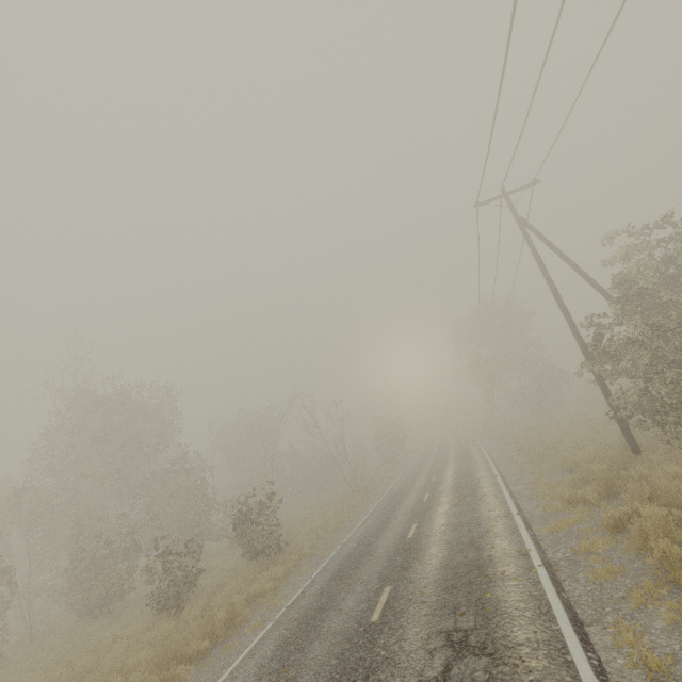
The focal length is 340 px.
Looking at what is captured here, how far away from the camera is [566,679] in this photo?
4465mm

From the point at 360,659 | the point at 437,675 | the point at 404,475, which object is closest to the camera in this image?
the point at 437,675

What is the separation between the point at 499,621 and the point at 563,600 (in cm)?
123

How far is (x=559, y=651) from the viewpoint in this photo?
4.94 meters

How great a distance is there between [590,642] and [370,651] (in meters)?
3.68

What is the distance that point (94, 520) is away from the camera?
19953mm

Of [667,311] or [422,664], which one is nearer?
[422,664]

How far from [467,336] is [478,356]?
4.22 meters

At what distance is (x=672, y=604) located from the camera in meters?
5.27

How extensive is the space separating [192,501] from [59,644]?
360 inches

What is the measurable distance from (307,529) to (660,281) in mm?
21149

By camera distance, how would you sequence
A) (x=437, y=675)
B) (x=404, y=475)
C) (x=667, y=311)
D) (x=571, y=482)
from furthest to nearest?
(x=404, y=475) → (x=571, y=482) → (x=667, y=311) → (x=437, y=675)

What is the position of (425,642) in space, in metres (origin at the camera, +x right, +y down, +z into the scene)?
(1.51, 5.38, 6.09)

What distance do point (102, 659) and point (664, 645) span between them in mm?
15913

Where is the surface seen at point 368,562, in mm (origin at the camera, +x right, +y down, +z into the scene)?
(890, 7244, 11172)

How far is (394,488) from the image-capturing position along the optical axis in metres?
24.0

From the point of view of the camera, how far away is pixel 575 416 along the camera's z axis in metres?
26.1

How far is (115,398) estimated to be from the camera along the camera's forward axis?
24641 millimetres

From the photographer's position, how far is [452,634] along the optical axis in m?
6.05

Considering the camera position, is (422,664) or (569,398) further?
(569,398)

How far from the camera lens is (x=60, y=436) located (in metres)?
23.5

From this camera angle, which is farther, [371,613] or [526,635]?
[371,613]

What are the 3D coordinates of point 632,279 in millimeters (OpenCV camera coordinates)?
(10644, -2238, 12453)
